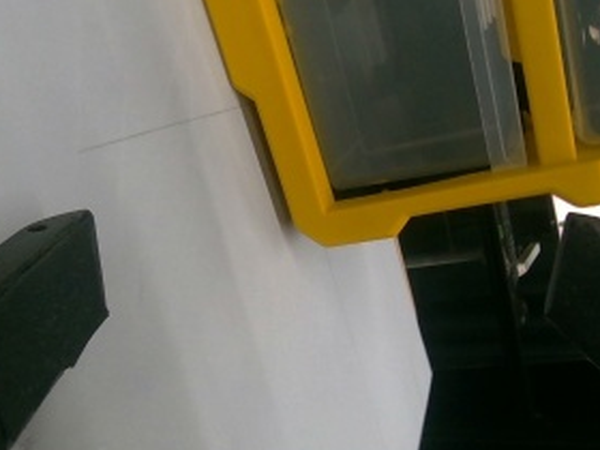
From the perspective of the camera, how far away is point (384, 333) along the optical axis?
336 mm

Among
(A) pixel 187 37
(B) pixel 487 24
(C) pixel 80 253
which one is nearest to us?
(C) pixel 80 253

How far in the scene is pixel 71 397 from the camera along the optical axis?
110 mm

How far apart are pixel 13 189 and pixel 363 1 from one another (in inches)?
5.39

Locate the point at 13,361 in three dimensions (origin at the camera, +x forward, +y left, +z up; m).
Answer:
(0.063, 0.040, -0.019)

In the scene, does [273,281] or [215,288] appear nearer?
[215,288]

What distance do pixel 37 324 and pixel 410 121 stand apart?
0.498 feet

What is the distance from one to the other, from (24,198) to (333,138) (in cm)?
12.5

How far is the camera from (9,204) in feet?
0.337

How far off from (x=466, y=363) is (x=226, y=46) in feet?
4.040

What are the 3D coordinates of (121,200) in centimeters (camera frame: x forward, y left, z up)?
(13.3, 5.2, 0.7)

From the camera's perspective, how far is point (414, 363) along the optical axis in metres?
0.397

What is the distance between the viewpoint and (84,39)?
12.8cm

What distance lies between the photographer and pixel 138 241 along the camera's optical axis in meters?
0.137

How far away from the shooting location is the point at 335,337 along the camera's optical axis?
25.6cm

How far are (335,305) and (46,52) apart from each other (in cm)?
19.1

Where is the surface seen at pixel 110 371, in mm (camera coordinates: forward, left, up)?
(122, 50, -39)

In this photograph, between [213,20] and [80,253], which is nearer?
[80,253]

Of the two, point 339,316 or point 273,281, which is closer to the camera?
point 273,281

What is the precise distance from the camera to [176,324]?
147 mm

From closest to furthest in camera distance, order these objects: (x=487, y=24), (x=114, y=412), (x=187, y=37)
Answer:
1. (x=114, y=412)
2. (x=487, y=24)
3. (x=187, y=37)

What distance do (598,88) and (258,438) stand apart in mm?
174

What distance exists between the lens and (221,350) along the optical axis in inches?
6.52
